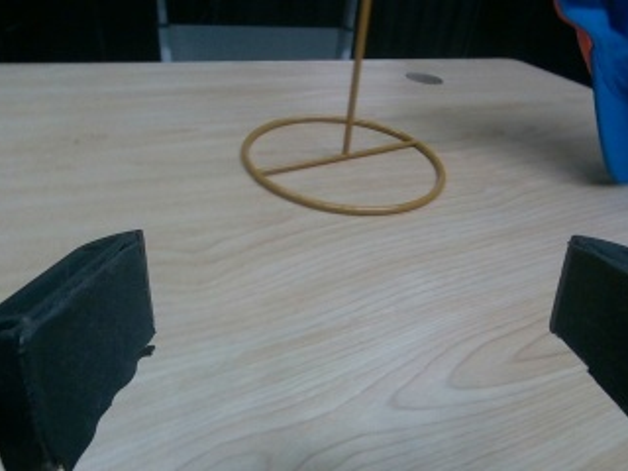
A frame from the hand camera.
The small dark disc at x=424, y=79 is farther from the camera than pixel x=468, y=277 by 319 mm.
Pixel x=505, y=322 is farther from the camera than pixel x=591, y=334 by 131 mm.
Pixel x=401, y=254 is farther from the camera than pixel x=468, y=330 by 43 mm.
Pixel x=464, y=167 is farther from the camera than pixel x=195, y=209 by 87 mm.
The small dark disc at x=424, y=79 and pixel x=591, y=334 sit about 534 mm from each other.
